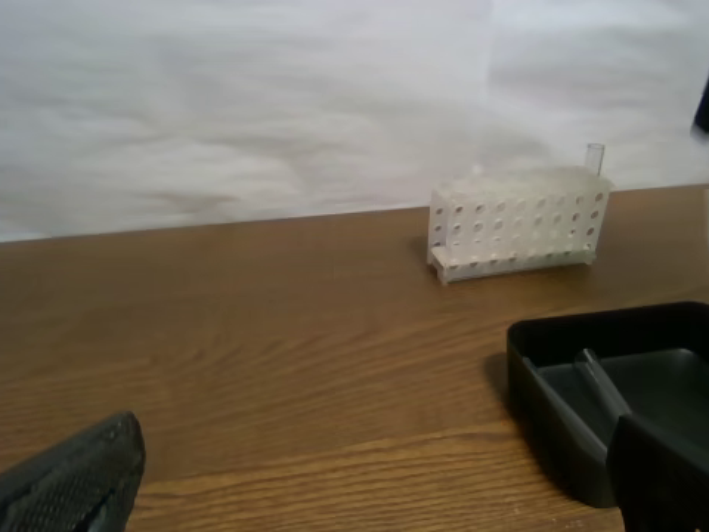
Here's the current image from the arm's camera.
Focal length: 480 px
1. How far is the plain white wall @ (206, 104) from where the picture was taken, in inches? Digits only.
21.7
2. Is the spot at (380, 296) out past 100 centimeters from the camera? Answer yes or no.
no
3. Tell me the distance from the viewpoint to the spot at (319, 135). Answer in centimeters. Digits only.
58.9
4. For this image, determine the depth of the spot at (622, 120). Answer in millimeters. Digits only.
653
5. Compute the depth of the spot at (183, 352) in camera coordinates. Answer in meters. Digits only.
0.400
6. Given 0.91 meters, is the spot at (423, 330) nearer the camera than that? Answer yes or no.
yes
